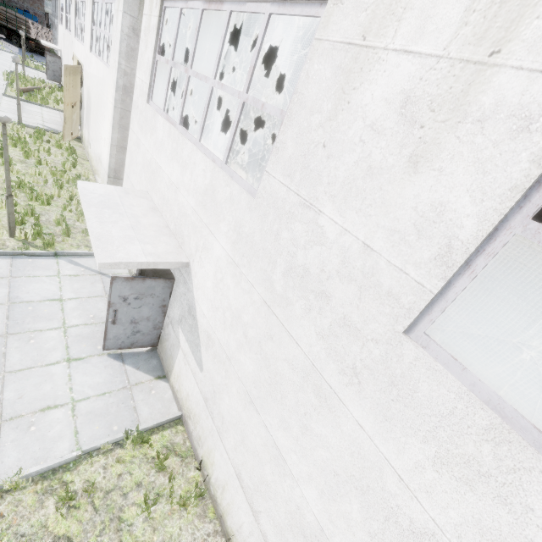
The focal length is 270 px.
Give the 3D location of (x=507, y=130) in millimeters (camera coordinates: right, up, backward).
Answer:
(1445, 856, -1654)

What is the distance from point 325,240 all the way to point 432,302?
110 cm

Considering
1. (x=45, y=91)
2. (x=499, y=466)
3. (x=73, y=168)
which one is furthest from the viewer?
(x=45, y=91)

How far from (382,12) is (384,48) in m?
0.31

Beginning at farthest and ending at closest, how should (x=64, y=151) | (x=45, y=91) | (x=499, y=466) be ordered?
(x=45, y=91)
(x=64, y=151)
(x=499, y=466)

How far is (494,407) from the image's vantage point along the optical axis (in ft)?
5.88

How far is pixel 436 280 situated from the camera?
198 cm

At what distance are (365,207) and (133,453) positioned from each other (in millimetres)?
5748

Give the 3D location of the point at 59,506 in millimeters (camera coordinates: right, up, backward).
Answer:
(-3180, -3549, -4078)

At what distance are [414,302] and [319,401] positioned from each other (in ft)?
4.87

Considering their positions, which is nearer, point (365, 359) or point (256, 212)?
point (365, 359)

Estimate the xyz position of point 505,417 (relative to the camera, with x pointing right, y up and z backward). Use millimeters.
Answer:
(1511, -943, -1749)

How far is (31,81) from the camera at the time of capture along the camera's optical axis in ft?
75.7

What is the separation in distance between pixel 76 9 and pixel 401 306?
88.0 feet

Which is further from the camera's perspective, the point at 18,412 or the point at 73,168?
the point at 73,168

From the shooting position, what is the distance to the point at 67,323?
6.56 metres

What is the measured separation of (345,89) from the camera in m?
2.50

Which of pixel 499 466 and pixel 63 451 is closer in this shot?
pixel 499 466

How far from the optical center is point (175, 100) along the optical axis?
327 inches

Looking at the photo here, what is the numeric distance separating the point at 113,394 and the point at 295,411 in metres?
4.47

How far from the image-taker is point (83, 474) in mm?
4469

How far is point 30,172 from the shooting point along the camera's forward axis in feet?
37.0

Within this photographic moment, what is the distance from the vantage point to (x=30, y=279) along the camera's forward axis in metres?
7.19
